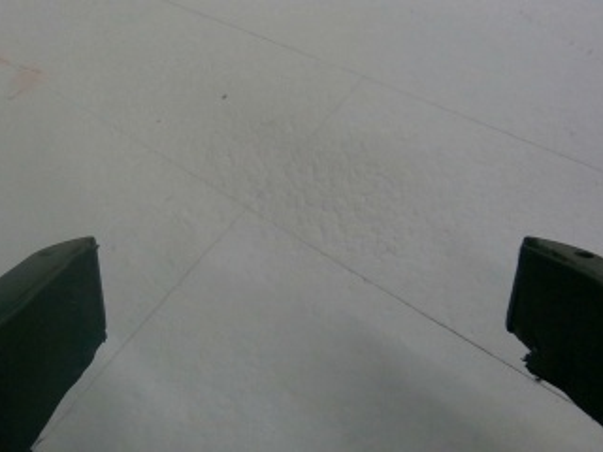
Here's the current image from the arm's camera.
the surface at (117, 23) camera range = 24 centimetres
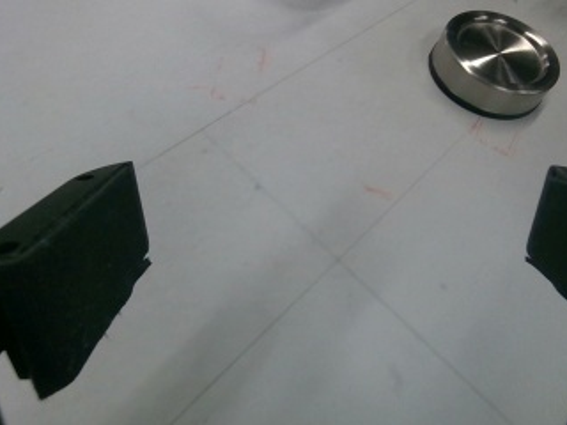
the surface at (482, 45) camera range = 22 centimetres
